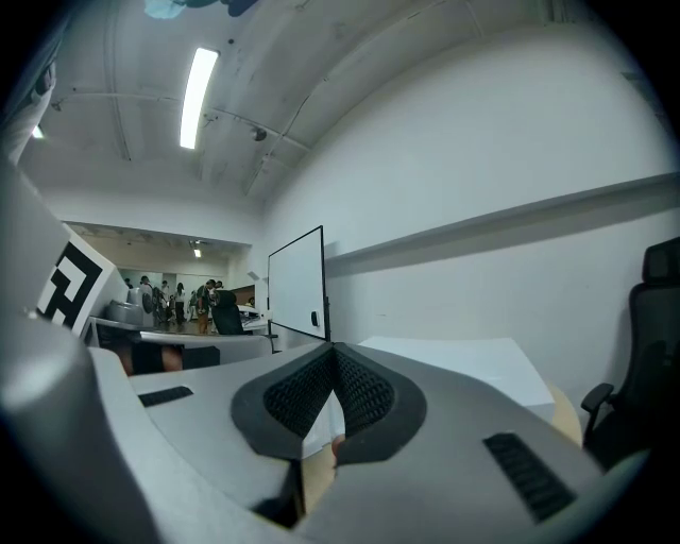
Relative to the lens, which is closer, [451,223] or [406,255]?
[451,223]

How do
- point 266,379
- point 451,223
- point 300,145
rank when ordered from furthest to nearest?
point 300,145 > point 451,223 > point 266,379

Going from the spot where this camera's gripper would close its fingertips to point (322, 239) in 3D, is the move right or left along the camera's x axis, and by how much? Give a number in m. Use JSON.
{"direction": "left", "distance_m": 0.142}

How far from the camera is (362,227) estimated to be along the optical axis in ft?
3.82

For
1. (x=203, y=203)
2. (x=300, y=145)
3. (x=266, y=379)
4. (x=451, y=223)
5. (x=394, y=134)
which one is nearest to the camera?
(x=266, y=379)

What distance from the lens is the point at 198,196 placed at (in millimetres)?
2262

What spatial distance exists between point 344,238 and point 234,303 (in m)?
1.36

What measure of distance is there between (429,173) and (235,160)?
2.87 m

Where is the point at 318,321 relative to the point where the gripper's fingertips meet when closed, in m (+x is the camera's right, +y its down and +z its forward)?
(-0.171, 0.373, 1.131)

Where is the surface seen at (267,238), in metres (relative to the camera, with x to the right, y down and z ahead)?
(-1.343, -0.544, 2.766)

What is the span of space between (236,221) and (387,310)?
3.18 meters

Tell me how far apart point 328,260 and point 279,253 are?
75.7 centimetres

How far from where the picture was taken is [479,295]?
2.267ft

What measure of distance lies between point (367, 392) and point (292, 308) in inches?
63.50

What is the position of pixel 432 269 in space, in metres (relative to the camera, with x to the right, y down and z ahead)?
(0.563, 0.007, 0.898)

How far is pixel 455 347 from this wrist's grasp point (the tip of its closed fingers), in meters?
0.41

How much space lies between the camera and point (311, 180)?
1779 millimetres

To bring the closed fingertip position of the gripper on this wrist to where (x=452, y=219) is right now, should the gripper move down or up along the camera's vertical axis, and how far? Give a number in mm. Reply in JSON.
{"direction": "up", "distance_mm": 306}

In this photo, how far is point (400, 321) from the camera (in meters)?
1.03

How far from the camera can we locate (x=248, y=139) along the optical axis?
1.73 m

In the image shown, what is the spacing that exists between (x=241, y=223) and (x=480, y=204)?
3.54m

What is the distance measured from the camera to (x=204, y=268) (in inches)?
153.94

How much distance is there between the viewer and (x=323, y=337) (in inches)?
46.44

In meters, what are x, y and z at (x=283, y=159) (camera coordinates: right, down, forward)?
(-0.879, -1.662, 2.112)

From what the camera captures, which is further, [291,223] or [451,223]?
[291,223]

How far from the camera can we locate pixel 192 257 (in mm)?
3712
